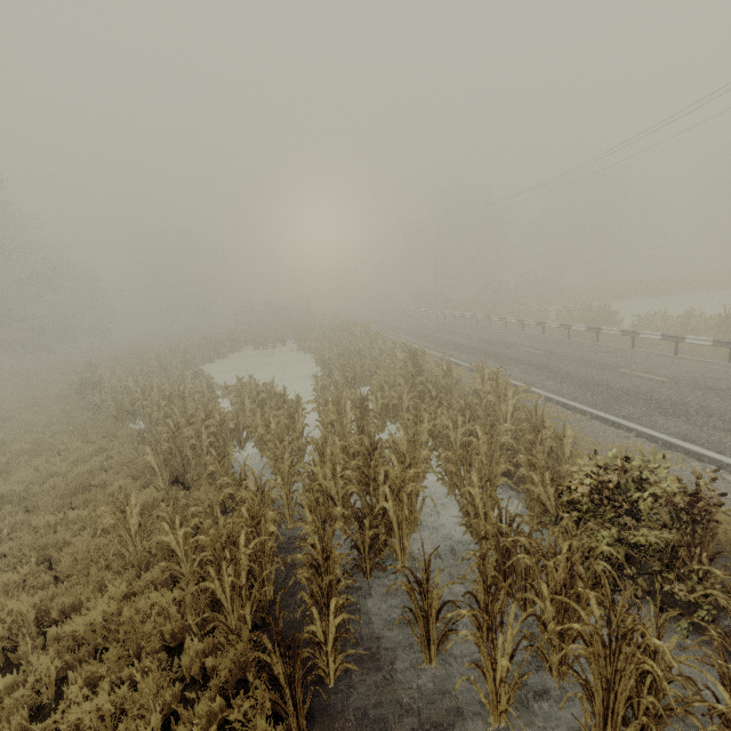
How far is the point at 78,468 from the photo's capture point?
10.5 m

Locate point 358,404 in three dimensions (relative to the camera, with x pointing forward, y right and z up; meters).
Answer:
(11.98, -0.24, -1.29)

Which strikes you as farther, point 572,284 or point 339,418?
point 572,284

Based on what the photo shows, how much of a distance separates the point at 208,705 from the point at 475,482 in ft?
14.9

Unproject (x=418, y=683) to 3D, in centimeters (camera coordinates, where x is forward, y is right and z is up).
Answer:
(446, 65, -388)

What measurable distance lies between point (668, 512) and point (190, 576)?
23.1 ft

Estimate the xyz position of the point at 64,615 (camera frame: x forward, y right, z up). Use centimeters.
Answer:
(595, -490, -406)

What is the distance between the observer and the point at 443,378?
11984mm

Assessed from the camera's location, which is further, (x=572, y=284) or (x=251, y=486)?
(x=572, y=284)

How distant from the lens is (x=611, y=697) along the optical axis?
11.5 feet

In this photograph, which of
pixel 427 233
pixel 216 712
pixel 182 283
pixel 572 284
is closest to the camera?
pixel 216 712

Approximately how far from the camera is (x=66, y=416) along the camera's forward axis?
17.1 meters

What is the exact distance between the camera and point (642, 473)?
5105 millimetres

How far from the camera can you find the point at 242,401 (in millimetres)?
12391

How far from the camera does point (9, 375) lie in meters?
31.0

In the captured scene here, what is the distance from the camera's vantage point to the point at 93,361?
33.4m

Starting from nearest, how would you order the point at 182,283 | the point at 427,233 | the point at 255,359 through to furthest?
the point at 255,359 → the point at 182,283 → the point at 427,233

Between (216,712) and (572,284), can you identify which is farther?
(572,284)

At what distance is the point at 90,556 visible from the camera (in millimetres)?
6840

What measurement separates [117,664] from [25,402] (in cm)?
2148

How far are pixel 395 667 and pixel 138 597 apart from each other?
4015 millimetres
